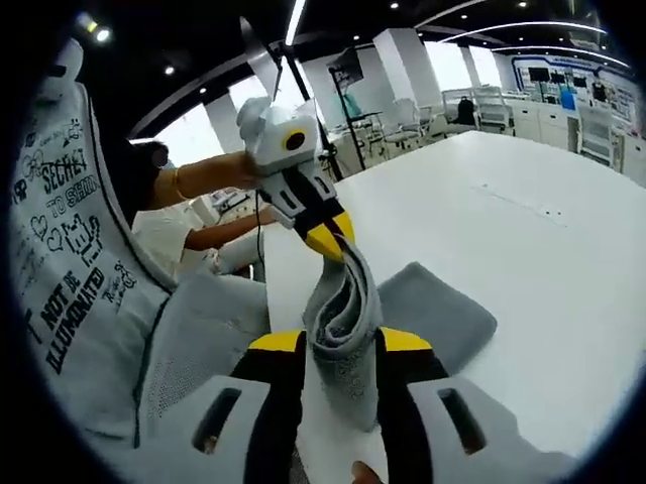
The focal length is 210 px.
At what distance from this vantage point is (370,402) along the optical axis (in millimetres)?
187

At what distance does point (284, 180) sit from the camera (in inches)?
9.37

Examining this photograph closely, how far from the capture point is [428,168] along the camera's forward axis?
0.668m

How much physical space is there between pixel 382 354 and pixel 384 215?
0.462m

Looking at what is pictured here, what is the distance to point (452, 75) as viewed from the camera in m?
3.718

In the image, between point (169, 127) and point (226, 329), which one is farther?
point (169, 127)

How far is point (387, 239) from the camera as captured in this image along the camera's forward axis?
43.8 cm

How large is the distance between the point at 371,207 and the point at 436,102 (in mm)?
4742

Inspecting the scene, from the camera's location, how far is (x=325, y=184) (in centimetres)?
25.2

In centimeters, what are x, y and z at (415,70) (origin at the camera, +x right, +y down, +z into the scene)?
(173.1, -352.4, 326.9)

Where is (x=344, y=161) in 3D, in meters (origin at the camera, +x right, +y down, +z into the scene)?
(0.130, -0.887, 2.461)

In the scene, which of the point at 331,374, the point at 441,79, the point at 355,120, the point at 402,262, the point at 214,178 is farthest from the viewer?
the point at 441,79

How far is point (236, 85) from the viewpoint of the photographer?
3553mm

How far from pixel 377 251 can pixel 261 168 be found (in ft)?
0.917

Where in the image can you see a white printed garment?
(71, 262)

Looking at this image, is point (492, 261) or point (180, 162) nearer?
point (492, 261)

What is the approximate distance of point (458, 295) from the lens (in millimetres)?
262

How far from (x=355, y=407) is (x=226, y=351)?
0.203 m
